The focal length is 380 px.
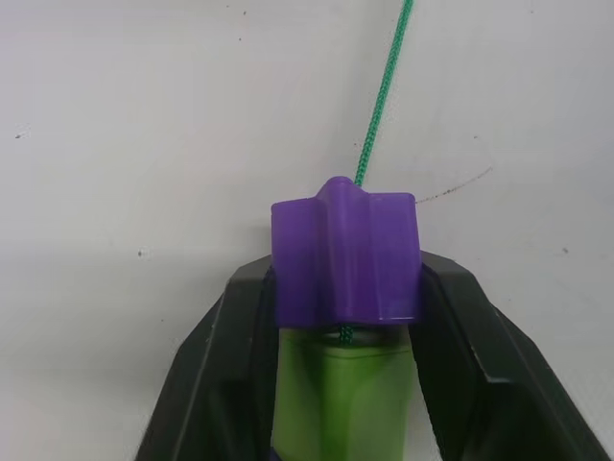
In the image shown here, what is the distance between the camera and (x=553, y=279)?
0.109 meters

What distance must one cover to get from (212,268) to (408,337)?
5.8 cm

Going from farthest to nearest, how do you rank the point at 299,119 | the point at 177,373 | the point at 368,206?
1. the point at 299,119
2. the point at 368,206
3. the point at 177,373

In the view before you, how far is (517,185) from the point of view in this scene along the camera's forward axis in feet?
0.382

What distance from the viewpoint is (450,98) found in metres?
0.124

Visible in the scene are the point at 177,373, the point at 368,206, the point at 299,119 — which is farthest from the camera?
the point at 299,119

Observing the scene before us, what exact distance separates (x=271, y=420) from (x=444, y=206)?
0.080 metres

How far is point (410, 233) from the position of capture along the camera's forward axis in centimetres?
8.2

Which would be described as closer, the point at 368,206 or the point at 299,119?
the point at 368,206

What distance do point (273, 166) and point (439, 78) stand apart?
0.064 meters

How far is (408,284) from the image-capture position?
0.260 ft

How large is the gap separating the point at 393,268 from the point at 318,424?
0.123ft

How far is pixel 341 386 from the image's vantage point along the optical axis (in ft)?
0.262

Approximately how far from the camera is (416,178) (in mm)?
118

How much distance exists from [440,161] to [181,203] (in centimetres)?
8.3

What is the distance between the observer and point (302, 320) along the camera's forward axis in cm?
8.1

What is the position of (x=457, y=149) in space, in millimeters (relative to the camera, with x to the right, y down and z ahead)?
(48, -25, 120)

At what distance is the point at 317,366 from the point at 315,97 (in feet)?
0.273

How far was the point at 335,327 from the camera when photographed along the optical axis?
83 mm

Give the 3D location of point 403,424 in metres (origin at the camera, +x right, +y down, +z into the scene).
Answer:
(0.023, 0.047, 0.090)

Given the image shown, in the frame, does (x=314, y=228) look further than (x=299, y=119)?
No

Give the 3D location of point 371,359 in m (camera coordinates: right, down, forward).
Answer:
(0.014, 0.029, 0.084)

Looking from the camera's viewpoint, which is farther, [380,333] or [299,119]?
[299,119]
